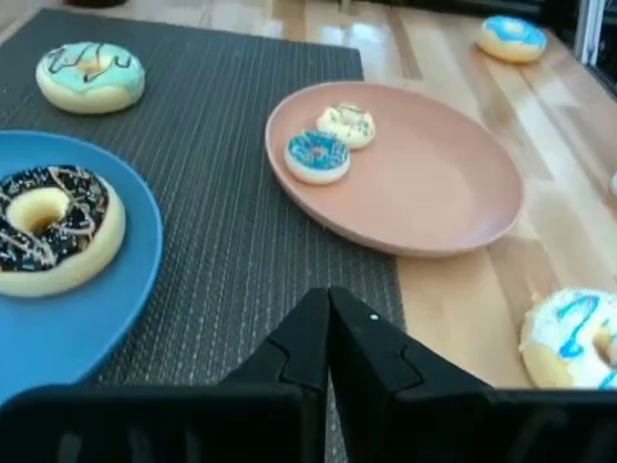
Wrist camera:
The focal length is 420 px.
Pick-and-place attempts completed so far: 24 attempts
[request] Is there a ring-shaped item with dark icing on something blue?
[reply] Yes, a ring-shaped item with dark icing is on something blue.
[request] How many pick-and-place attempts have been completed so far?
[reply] 24 attempts
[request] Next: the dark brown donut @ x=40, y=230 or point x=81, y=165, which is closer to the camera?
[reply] The dark brown donut @ x=40, y=230.
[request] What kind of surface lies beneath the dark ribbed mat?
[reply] The mat lies on a light wooden tabletop.
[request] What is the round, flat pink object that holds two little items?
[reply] A pink plate
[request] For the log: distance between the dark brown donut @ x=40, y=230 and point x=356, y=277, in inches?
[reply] ~6.6 in.
